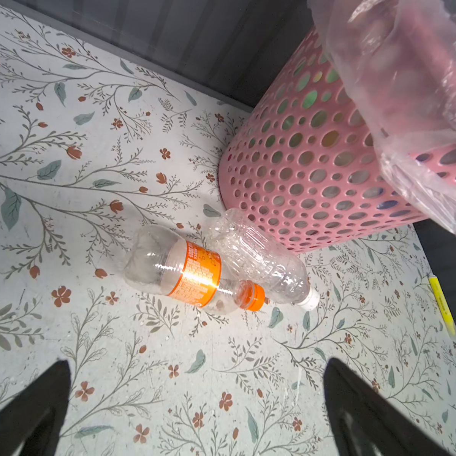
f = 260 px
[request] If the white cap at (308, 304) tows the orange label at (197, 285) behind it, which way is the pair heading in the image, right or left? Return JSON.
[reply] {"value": "right"}
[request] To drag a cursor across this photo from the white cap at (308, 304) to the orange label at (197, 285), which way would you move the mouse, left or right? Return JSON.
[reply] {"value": "left"}
